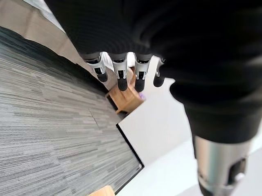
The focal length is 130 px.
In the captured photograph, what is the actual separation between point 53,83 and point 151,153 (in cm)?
111.9

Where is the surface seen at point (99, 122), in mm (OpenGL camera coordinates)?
(-319, -161, -1163)

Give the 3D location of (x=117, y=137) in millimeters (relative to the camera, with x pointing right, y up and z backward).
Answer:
(-163, -318, -1253)

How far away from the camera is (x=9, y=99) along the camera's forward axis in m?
0.671

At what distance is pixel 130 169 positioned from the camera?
110.4cm

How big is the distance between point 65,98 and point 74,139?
35.8cm

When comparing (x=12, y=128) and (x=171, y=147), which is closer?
(x=12, y=128)

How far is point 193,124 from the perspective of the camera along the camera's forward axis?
7.2 centimetres

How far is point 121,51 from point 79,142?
90.9 cm

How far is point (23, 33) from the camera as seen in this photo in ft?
2.972

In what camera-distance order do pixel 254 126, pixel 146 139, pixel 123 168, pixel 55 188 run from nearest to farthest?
pixel 254 126 → pixel 55 188 → pixel 123 168 → pixel 146 139

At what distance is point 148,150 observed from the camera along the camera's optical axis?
136.4 centimetres

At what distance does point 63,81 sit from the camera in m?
1.118

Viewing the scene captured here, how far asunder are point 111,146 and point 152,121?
1.718 ft

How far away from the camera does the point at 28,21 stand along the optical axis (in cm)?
86.5

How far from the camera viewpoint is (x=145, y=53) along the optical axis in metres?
0.077

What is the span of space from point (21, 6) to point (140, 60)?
1.113 metres

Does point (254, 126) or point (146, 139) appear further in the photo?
point (146, 139)

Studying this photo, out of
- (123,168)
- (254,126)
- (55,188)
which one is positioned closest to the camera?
(254,126)

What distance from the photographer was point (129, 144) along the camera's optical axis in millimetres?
1357

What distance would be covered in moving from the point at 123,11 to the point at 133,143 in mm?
1464

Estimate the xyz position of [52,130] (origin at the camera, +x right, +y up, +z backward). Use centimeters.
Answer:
(-48.8, -14.6, -76.0)
